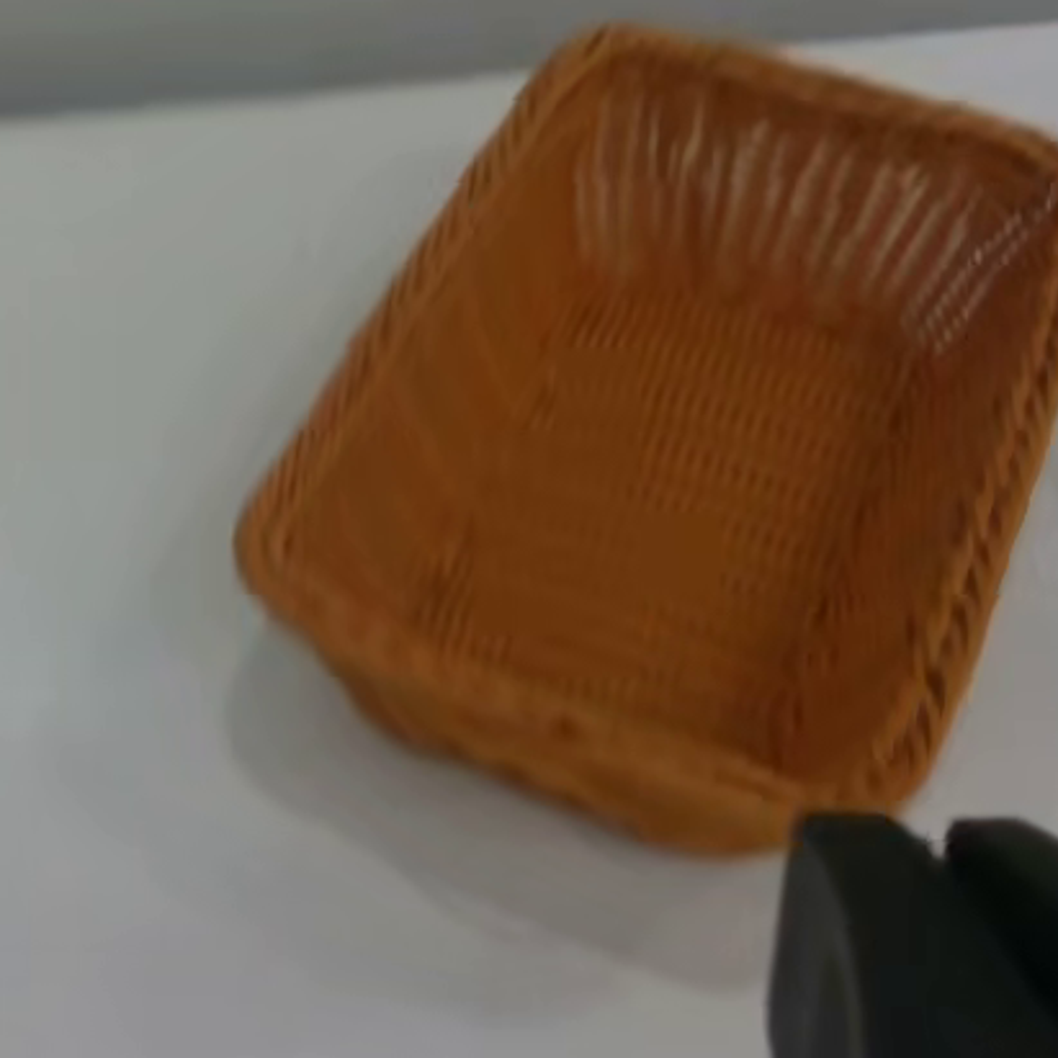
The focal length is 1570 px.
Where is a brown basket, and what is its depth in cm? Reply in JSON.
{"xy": [696, 423], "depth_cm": 62.1}
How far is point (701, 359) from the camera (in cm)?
63.7
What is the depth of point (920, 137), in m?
0.583
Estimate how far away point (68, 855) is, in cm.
55.4
